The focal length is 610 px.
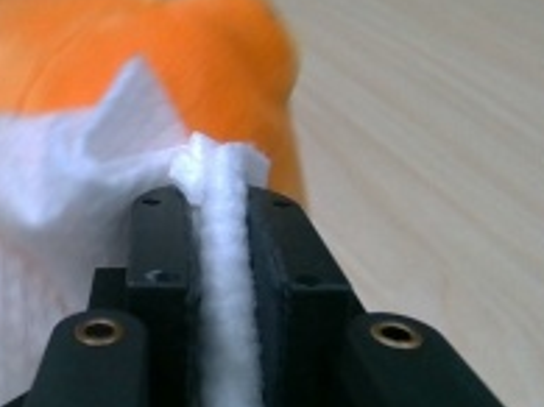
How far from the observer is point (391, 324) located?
72mm

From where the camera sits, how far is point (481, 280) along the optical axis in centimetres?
24.8

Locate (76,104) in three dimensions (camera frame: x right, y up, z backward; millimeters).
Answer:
(-37, 19, -111)

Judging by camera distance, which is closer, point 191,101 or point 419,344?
point 419,344

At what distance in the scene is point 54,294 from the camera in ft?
0.322

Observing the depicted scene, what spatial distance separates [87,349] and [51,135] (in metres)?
0.053

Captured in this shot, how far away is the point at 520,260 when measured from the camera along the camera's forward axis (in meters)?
0.259

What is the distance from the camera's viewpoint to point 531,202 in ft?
0.937

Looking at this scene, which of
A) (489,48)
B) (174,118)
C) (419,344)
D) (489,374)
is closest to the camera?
(419,344)

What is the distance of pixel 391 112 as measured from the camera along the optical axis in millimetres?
324

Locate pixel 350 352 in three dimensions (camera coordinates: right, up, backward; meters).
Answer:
(0.008, -0.016, -0.069)

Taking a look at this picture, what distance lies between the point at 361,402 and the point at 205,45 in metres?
0.089

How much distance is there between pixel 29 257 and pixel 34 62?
0.044 m

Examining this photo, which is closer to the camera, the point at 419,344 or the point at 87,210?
the point at 419,344

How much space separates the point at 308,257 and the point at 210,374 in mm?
20

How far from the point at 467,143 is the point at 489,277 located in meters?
0.084

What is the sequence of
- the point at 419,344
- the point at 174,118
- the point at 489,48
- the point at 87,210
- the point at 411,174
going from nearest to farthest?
the point at 419,344
the point at 87,210
the point at 174,118
the point at 411,174
the point at 489,48

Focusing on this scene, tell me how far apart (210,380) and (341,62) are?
0.295 meters

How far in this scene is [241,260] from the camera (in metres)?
0.093

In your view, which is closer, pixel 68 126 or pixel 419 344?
pixel 419 344

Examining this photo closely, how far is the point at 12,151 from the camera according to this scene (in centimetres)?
10.0

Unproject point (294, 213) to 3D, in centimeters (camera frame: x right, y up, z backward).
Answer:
(0.3, -0.1, -9.6)

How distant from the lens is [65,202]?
0.094 meters
